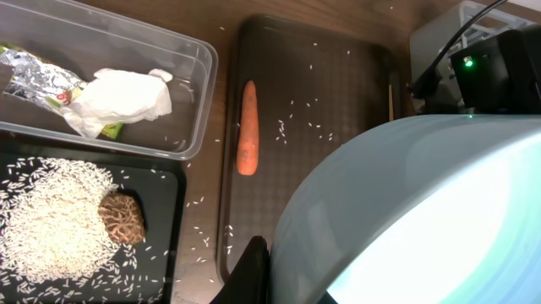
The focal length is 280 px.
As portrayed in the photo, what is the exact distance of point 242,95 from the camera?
1.298 ft

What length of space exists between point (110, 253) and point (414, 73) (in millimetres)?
557

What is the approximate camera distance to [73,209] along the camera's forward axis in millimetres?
307

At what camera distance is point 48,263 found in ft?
0.973

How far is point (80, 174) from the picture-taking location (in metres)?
0.319

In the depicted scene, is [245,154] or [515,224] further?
[245,154]

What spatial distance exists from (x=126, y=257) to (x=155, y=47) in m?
0.247

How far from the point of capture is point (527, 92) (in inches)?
9.34

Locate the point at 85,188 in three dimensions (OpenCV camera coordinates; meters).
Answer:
(-0.217, 0.042, 0.317)

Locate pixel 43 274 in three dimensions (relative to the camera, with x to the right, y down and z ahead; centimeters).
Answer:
(-24.7, 13.3, 29.4)

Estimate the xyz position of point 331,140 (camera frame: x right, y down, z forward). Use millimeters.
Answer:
(94, -19, 435)

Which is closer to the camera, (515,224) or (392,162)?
(392,162)

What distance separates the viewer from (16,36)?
31.9cm

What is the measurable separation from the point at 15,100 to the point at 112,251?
0.672 ft

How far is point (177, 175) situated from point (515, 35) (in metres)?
0.376

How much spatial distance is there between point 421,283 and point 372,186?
0.270ft

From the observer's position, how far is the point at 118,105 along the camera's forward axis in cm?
32.1

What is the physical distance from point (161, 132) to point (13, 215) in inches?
6.97

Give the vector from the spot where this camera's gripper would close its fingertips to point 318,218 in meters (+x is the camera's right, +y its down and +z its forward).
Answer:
(0.013, -0.017, -0.026)

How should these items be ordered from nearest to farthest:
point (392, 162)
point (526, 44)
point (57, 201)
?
1. point (392, 162)
2. point (526, 44)
3. point (57, 201)

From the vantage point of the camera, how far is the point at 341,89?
45.5 centimetres

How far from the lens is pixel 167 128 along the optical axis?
0.360 metres

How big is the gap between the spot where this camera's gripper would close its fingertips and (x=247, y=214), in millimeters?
287

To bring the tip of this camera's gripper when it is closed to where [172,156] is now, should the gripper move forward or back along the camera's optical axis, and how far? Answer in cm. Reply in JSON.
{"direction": "forward", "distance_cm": 17.7}

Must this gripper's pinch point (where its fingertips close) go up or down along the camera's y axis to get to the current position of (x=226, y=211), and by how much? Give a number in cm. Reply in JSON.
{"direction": "down", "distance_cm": 4.6}

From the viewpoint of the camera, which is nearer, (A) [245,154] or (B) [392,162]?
(B) [392,162]

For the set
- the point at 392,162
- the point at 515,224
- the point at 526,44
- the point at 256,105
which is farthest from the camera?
the point at 256,105
